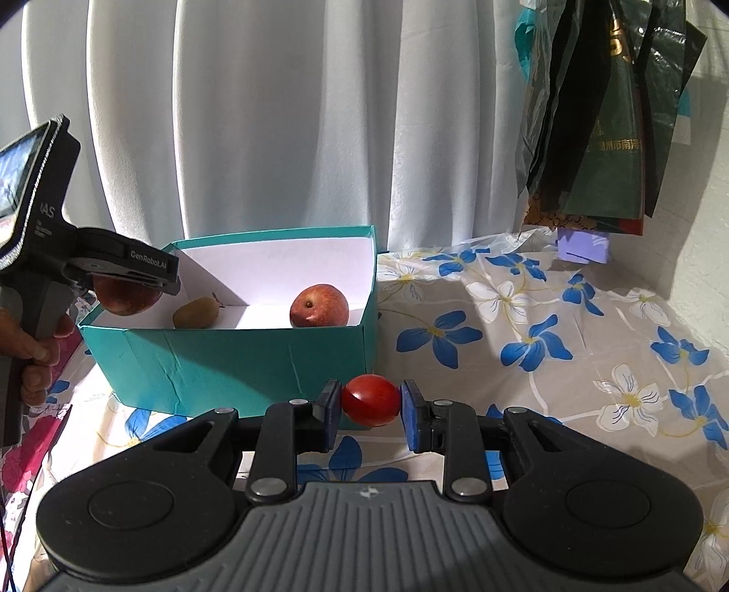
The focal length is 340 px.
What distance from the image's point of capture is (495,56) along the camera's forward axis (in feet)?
1.331

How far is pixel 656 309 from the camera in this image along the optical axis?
0.385 metres

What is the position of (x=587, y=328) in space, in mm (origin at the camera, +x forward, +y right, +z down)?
(373, 281, 28)

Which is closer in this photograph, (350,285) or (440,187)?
(350,285)

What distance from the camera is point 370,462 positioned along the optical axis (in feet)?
0.830

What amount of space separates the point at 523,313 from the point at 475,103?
0.333 meters

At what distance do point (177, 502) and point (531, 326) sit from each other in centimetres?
41.6

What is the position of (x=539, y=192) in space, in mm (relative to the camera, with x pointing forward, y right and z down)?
(390, 226, -151)

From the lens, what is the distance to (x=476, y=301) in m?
0.441

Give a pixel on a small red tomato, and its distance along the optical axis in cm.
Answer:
(370, 400), 12.8 cm

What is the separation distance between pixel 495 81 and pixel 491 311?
1.217 feet

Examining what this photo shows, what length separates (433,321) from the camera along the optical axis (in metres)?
0.410

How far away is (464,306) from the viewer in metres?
0.434

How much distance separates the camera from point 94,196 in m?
0.445

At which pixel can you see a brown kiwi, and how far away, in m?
(197,313), 0.402 m

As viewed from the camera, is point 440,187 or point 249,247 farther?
point 440,187

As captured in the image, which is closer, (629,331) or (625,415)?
(625,415)

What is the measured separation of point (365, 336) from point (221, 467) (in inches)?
6.59

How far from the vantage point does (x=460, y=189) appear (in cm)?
53.6

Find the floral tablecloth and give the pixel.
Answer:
[570, 346]
